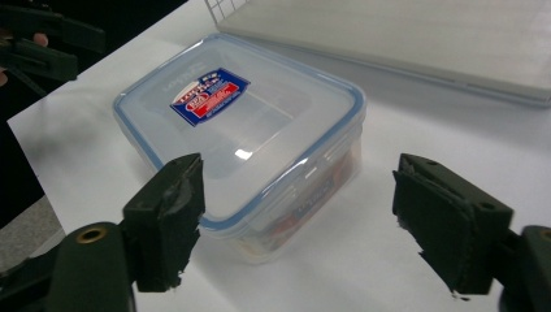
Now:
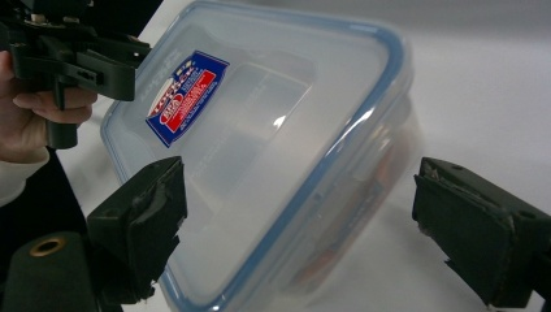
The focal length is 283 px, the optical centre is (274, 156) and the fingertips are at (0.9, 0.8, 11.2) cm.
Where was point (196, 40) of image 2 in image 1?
[220, 61]
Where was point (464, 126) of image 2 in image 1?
[385, 159]
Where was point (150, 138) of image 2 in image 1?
[174, 118]
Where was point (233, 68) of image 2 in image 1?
[252, 87]
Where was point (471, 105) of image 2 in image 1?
[390, 148]
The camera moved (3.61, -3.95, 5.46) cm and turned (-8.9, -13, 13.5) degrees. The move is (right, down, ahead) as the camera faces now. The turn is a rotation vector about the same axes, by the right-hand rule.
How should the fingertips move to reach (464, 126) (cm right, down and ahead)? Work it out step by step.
Same point in image 1: (385, 159)
Lens distortion: small
Without the rotation = (385, 159) rotated by (8.9, 13, -13.5) degrees = (462, 74)
Shift in y = 74 - 126 = -52 px
Pixels from centre = 74 - 156 = -82 px
Depth = (focal length * move down - pixels from centre * move ahead) / shift = (283 * (-3.95) - (-82) * 5.46) / (-52) = (-1117.85 - (-447.72)) / (-52) = -670.13 / (-52) = 12.9 cm
Right of the camera = (x - centre x) * depth / focal length = (464 - 274) * 12.9 / 283 = 8.7 cm
Down from the camera = (y - centre y) * depth / focal length = (126 - 156) * 12.9 / 283 = -1.4 cm
From the fingertips = (right, down, depth) - fingertips = (8.7, -1.4, 12.9) - (0.9, 0.8, 11.2) = (7.8, -2.2, 1.7) cm
Between the fingers? no
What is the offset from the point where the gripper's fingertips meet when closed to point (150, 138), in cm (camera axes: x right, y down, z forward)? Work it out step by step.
Same point in image 1: (174, 118)
Lens distortion: small
Without the rotation = (174, 118) rotated by (8.9, 13, -13.5) degrees = (229, 92)
Shift in x = 229 - 150 = 79 px
Pixels from centre = 229 - 274 = -45 px
Depth = (focal length * move right - pixels from centre * move ahead) / shift = (283 * 3.61 - (-45) * 5.46) / 79 = (1021.63 - (-245.7)) / 79 = 1267.33 / 79 = 16.0 cm
Right of the camera = (x - centre x) * depth / focal length = (150 - 274) * 16.0 / 283 = -7.0 cm
Down from the camera = (y - centre y) * depth / focal length = (138 - 156) * 16.0 / 283 = -1.0 cm
From the fingertips = (right, down, depth) - fingertips = (-7.0, -1.0, 16.0) - (0.9, 0.8, 11.2) = (-7.9, -1.8, 4.8) cm
Between the fingers? no
